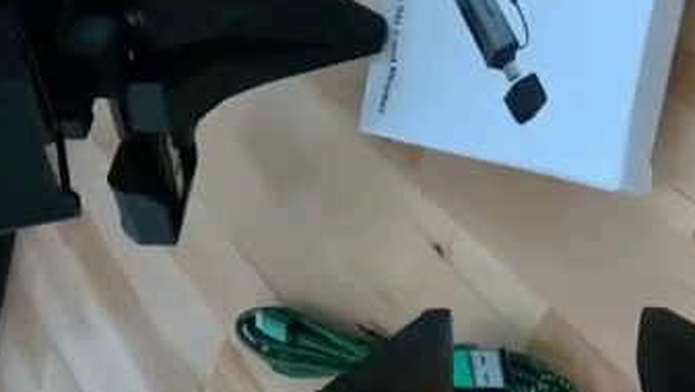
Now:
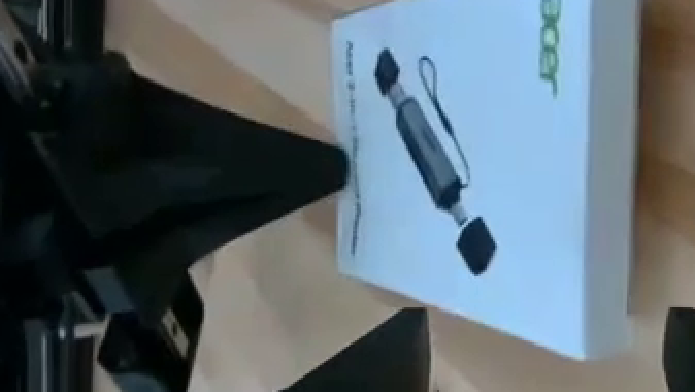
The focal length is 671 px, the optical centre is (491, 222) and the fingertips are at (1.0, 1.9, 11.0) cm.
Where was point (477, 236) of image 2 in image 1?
[528, 90]
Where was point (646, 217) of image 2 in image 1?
[673, 95]
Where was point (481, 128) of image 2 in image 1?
out of view
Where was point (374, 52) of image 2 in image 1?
out of view
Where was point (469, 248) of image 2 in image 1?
[517, 101]
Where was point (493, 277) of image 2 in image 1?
[538, 125]
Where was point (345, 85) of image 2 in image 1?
out of view
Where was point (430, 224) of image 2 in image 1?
[477, 80]
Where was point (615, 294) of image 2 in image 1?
[645, 146]
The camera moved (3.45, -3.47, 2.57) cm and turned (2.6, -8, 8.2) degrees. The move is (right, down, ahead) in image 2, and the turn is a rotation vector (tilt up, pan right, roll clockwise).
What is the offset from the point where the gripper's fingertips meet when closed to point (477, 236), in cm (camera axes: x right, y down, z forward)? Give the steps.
Same point in image 1: (528, 90)
Lens distortion: small
Without the rotation = (528, 90) rotated by (-2.6, 8, -8.2) degrees = (605, 109)
Parallax in x = 605 - 477 = 128 px
Pixels from centre = 605 - 491 = 114 px
Depth = (focal length · move right - pixels from centre · move ahead) / parallax = (671 · 3.45 - 114 · 2.57) / 128 = (2314.95 - 292.98) / 128 = 2021.97 / 128 = 15.8 cm
Right of the camera = (x - centre x) · depth / focal length = (477 - 491) · 15.8 / 671 = -0.3 cm
Down from the camera = (y - centre y) · depth / focal length = (236 - 222) · 15.8 / 671 = 0.3 cm
Offset = (right, down, depth) - fingertips = (-0.3, 0.3, 15.8) - (1.0, 1.9, 11.0) = (-1.3, -1.6, 4.8) cm
Between the fingers? no
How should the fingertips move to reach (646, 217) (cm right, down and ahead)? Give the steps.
Same point in image 1: (673, 95)
Lens distortion: small
Without the rotation = (673, 95) rotated by (-2.6, 8, -8.2) degrees = (757, 89)
Parallax in y = 89 - 217 = -128 px
Pixels from centre = 89 - 222 = -133 px
Depth = (focal length · move down - pixels from centre · move ahead) / parallax = (671 · (-3.47) - (-133) · 2.57) / (-128) = (-2328.37 - (-341.81)) / (-128) = -1986.56 / (-128) = 15.5 cm
Right of the camera = (x - centre x) · depth / focal length = (646 - 491) · 15.5 / 671 = 3.6 cm
Down from the camera = (y - centre y) · depth / focal length = (217 - 222) · 15.5 / 671 = -0.1 cm
Offset = (right, down, depth) - fingertips = (3.6, -0.1, 15.5) - (1.0, 1.9, 11.0) = (2.6, -2.0, 4.5) cm
Between the fingers? no
